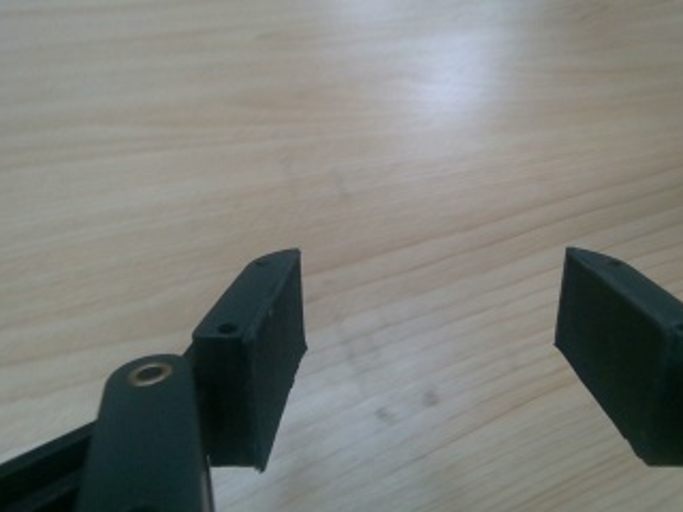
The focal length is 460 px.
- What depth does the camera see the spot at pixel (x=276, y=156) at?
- The distance between the lens and the spot at pixel (x=276, y=156) is 214 millimetres.
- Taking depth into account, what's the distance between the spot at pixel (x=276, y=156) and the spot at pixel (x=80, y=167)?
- The direct distance between the spot at pixel (x=276, y=156) and the spot at pixel (x=80, y=167) works out to 81 millimetres.
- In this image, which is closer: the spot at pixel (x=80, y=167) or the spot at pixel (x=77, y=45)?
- Out of the spot at pixel (x=80, y=167) and the spot at pixel (x=77, y=45), closest to the camera is the spot at pixel (x=80, y=167).
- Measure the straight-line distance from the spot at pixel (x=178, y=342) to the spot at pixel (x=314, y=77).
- A string stretched from the spot at pixel (x=178, y=342) to the spot at pixel (x=314, y=77) would measure 156 millimetres.
